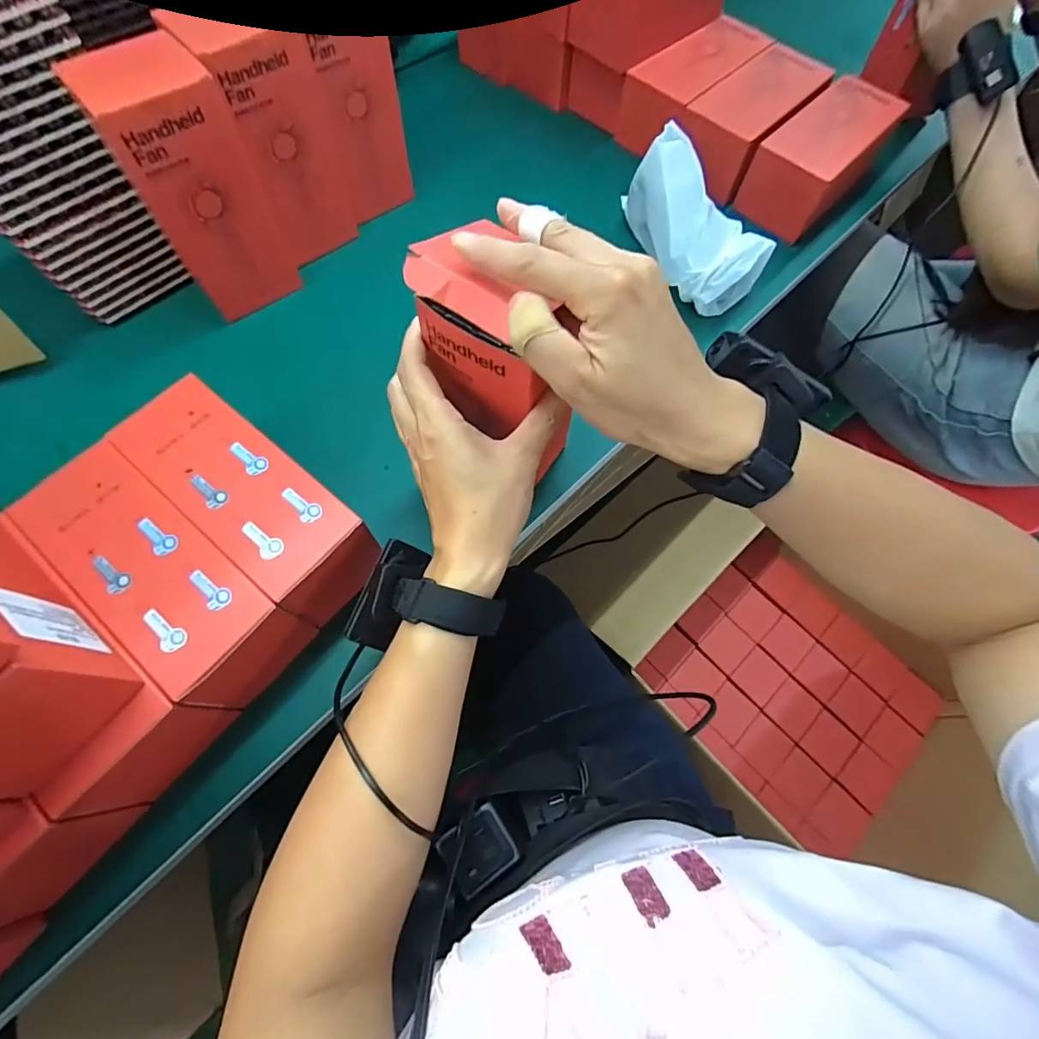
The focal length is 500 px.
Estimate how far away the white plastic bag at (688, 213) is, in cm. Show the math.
Endpoints: (640, 162), (748, 293)
True size ≈ 17.2 cm
Size in pixels = √((748 − 640)² + (293 − 162)²) = 170 px
Depth = focal length × true size / size in pixels = 500 × 17.2 / 170 = 50.6 cm
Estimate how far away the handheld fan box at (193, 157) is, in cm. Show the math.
Endpoints: (109, 45), (279, 299)
True size ≈ 26.2 cm
Size in pixels = √((279 − 109)² + (299 − 45)²) = 306 px
Depth = focal length × true size / size in pixels = 500 × 26.2 / 306 = 42.8 cm
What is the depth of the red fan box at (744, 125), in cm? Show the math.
Endpoints: (823, 64), (713, 199)
True size ≈ 19.8 cm
Size in pixels = √((823 − 713)² + (199 − 64)²) = 174 px
Depth = focal length × true size / size in pixels = 500 × 19.8 / 174 = 56.9 cm
